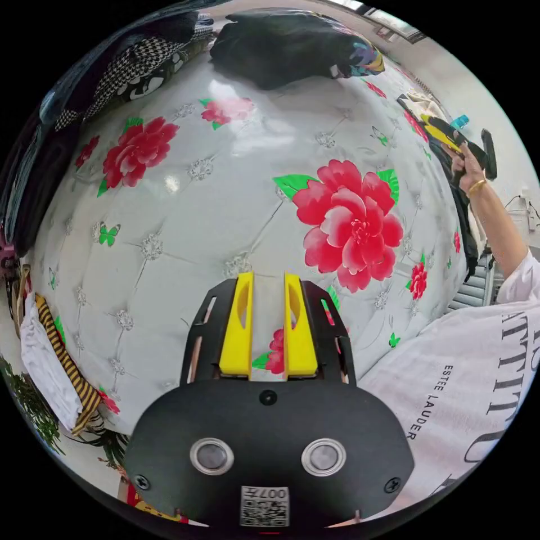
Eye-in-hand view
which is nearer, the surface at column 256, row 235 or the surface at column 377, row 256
surface at column 256, row 235

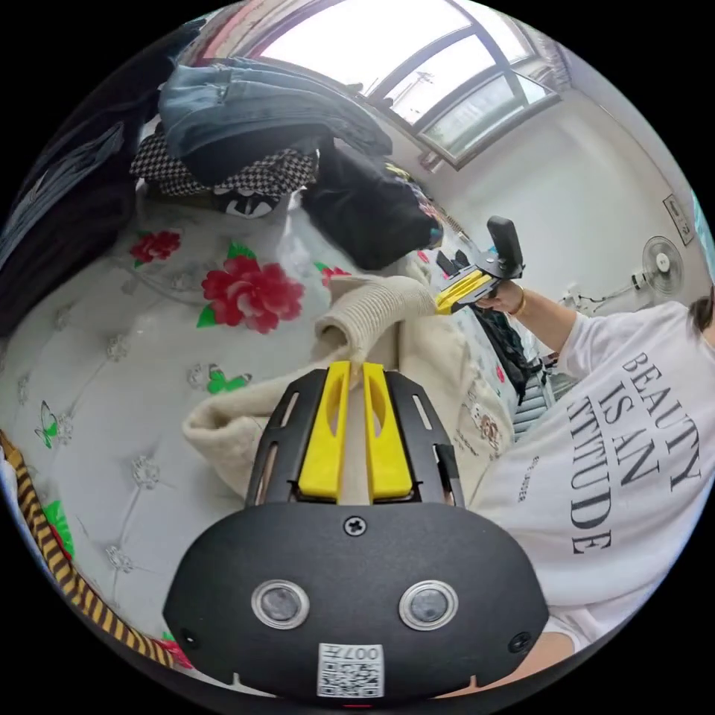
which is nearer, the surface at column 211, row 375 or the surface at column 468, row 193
surface at column 211, row 375

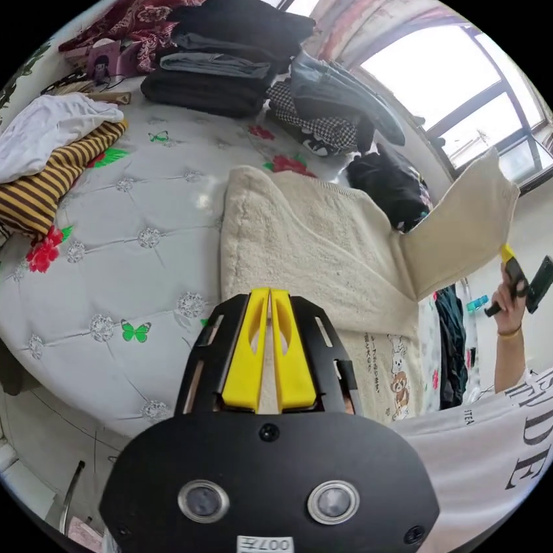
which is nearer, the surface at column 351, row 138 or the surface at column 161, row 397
surface at column 161, row 397

